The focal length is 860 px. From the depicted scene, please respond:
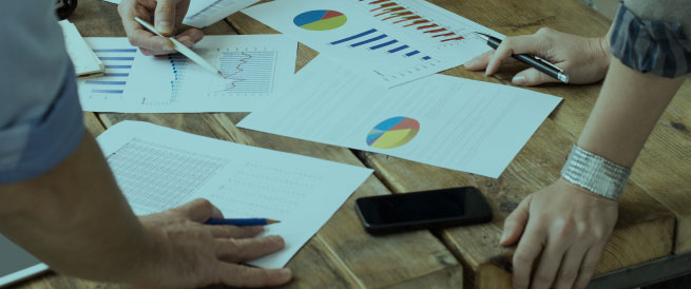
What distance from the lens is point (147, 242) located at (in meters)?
0.80

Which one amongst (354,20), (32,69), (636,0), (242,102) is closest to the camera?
(32,69)

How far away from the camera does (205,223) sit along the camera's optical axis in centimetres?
93

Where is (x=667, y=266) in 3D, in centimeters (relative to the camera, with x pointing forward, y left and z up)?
(105, -39, -15)

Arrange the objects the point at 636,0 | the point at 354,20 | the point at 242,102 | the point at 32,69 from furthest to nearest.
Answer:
the point at 354,20 → the point at 242,102 → the point at 636,0 → the point at 32,69

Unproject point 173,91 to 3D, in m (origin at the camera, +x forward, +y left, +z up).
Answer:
(1.26, 0.25, 0.08)

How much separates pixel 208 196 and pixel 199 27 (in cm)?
52

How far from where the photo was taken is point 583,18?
1.46 m

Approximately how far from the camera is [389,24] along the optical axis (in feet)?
4.71

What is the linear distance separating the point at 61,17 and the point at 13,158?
955 millimetres

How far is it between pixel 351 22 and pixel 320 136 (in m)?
0.36

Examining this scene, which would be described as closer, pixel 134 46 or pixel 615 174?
pixel 615 174

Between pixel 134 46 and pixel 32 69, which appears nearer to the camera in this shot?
pixel 32 69

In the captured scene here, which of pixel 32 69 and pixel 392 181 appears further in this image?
pixel 392 181

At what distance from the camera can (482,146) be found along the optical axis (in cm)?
112

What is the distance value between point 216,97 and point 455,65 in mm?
364

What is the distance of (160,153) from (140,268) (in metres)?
0.32

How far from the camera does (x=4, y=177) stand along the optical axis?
58 centimetres

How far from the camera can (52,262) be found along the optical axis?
71cm

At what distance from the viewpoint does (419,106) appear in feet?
3.94

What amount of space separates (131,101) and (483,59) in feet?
1.72

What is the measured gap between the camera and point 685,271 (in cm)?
108

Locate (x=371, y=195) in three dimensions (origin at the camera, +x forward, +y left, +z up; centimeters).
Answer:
(102, -3, -6)
